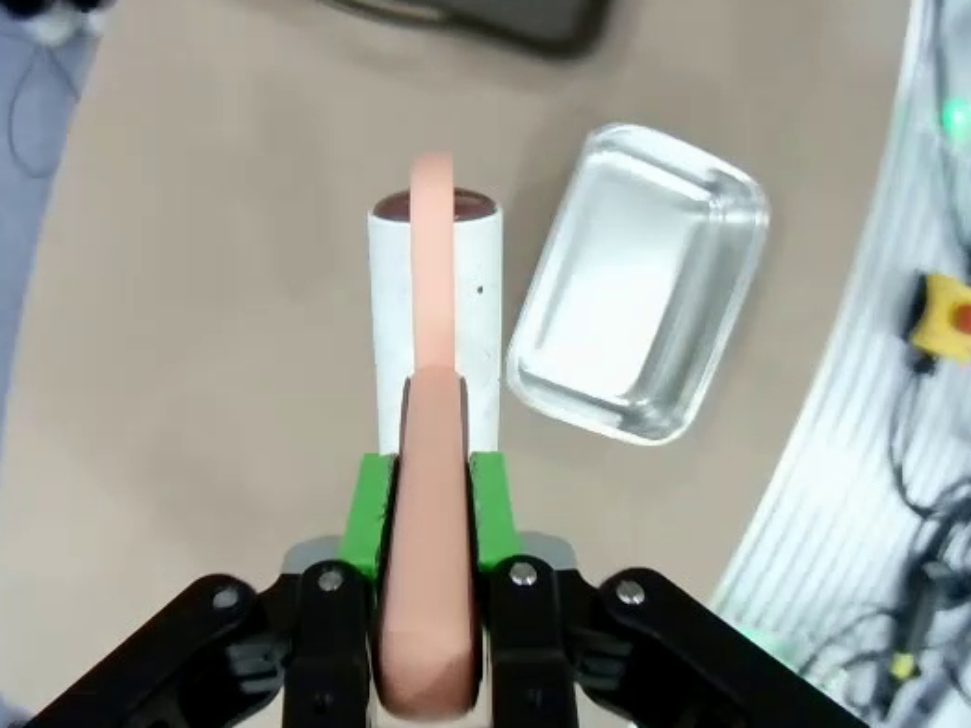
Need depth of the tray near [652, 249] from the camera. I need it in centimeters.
44.8 centimeters
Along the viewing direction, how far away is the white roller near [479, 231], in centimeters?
18.9 centimeters
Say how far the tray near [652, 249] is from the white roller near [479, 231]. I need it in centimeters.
29.7 centimeters
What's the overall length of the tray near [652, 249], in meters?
0.188 meters
